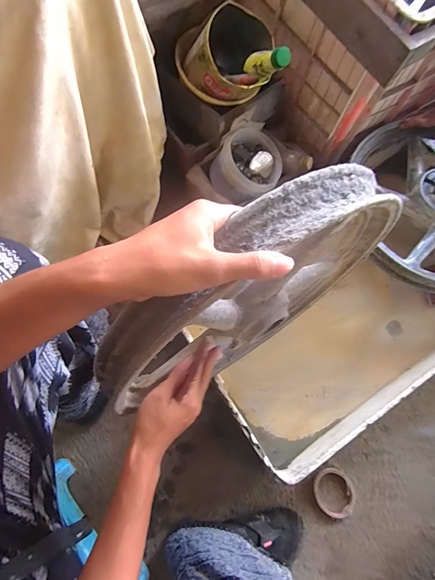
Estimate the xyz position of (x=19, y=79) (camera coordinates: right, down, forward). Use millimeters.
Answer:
(-240, -254, 405)

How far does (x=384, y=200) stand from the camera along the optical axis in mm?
331

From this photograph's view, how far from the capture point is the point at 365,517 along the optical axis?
69.9 centimetres

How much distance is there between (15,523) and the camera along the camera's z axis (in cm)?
40.5

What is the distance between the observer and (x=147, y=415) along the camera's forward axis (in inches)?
16.26

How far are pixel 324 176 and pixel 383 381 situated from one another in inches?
24.17

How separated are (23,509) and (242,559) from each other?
0.358 metres

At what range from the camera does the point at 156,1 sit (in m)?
0.667

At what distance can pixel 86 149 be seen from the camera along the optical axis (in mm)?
554

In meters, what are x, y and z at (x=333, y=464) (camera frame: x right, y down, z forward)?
(0.254, 0.381, 0.731)

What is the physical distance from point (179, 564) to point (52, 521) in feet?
0.826

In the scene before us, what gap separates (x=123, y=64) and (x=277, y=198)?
1.324 ft

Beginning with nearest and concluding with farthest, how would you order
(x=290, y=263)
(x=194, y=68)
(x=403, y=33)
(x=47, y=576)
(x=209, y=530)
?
(x=290, y=263)
(x=47, y=576)
(x=403, y=33)
(x=209, y=530)
(x=194, y=68)

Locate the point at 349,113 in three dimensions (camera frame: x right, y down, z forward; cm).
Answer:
(29.4, -39.4, 74.7)

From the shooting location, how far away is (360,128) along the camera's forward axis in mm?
812

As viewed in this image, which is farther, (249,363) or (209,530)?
(249,363)

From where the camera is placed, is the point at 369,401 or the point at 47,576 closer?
the point at 47,576

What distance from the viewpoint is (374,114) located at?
0.792 metres

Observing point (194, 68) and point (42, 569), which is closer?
point (42, 569)

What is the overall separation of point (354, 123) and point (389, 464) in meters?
0.771

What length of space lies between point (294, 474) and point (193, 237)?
0.555 metres

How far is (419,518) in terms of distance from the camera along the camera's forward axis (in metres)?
0.703

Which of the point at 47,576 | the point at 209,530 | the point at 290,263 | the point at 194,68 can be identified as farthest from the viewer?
the point at 194,68
